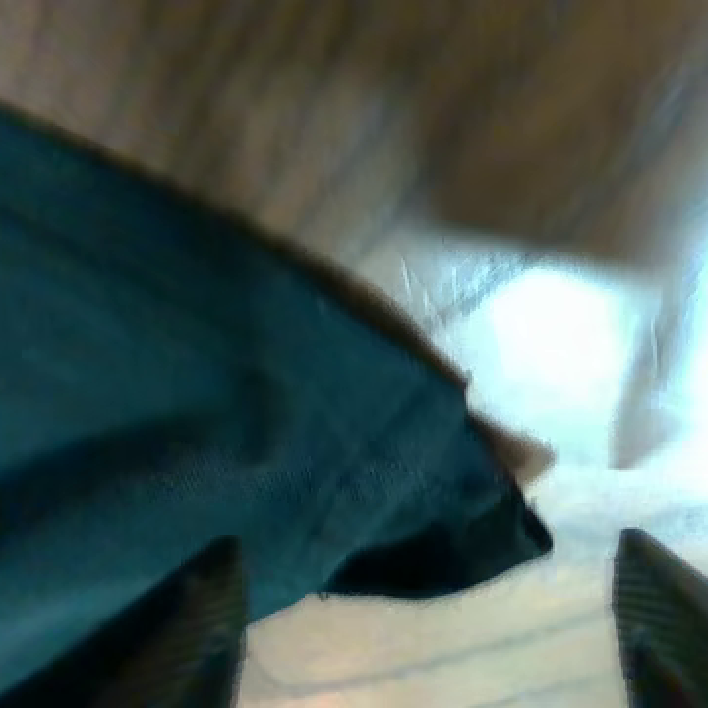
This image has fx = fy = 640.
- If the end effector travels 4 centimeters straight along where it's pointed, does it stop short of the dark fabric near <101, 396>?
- no
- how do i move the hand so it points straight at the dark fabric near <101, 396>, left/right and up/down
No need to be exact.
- 6 centimeters left; 2 centimeters up
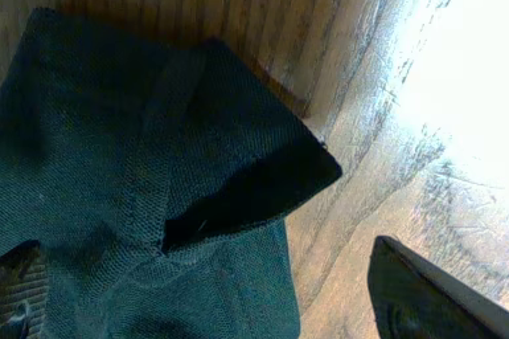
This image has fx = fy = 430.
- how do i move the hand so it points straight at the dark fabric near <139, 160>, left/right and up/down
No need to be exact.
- 2 centimeters left; 2 centimeters up
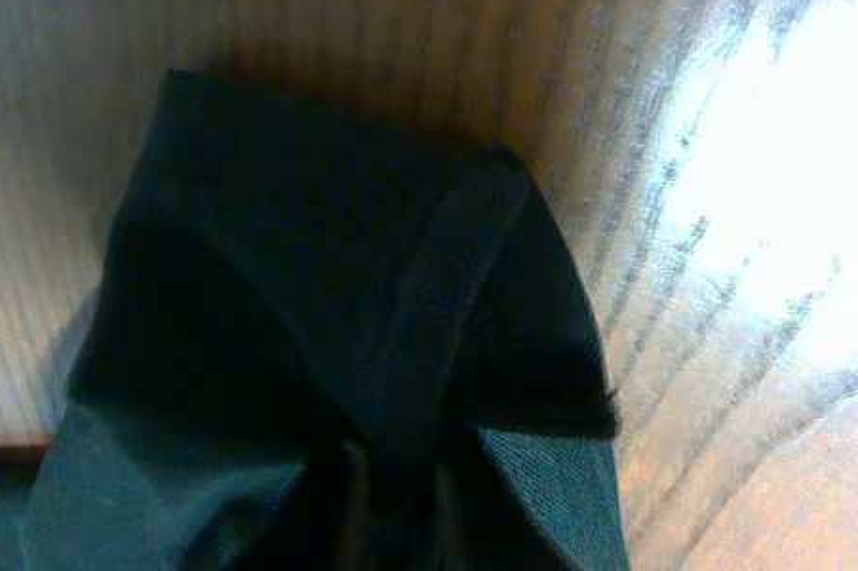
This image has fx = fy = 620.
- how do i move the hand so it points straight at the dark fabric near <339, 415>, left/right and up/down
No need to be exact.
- 1 centimeter left; 1 centimeter up
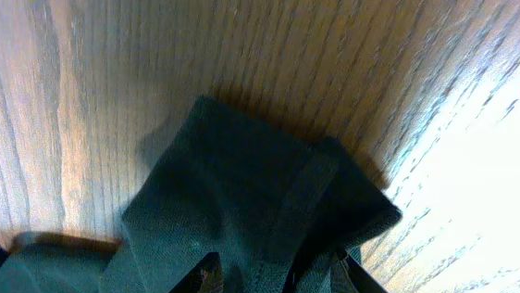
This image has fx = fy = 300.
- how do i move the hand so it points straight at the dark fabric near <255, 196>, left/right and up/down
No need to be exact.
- 1 centimeter left; 2 centimeters up
